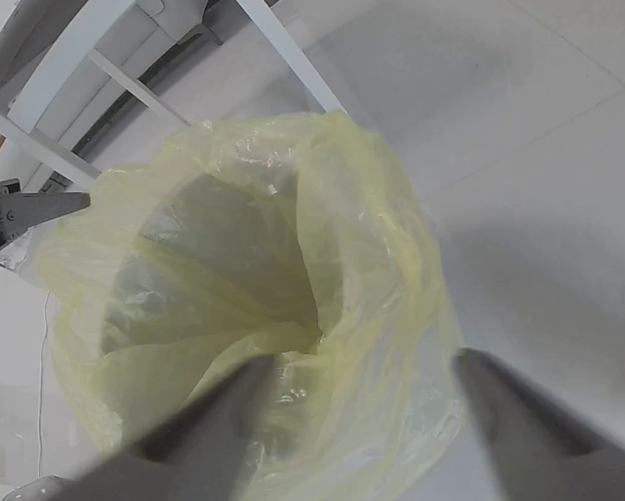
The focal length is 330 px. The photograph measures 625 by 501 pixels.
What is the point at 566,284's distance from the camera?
0.270 meters

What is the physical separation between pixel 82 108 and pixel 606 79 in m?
1.674

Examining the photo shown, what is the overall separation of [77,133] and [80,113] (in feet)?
0.398

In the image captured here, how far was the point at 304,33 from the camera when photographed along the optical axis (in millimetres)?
764

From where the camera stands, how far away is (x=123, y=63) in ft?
3.492

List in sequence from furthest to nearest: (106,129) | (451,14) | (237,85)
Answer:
(106,129), (237,85), (451,14)

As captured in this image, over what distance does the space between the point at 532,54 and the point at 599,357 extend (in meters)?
0.421

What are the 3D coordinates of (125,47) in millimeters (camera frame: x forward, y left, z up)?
(1012, 733, 713)

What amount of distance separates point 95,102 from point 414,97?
133.2 centimetres

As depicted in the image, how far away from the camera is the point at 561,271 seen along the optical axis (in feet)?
0.908

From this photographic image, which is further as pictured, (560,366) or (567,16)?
(567,16)

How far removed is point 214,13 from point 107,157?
910 mm

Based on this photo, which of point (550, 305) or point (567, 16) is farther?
point (567, 16)

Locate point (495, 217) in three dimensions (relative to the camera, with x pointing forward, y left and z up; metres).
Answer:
(0.336, -0.206, 0.032)

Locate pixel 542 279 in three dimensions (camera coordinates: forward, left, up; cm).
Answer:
(28.7, -23.0, -3.7)

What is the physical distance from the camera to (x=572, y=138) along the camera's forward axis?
30.2cm

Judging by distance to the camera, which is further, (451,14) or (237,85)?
(237,85)

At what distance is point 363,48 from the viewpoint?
591mm

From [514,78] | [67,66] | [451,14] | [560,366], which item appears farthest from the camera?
[451,14]

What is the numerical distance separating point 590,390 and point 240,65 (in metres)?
1.075

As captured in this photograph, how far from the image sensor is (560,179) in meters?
0.301

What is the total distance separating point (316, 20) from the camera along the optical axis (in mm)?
759

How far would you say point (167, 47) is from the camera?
1.055 m
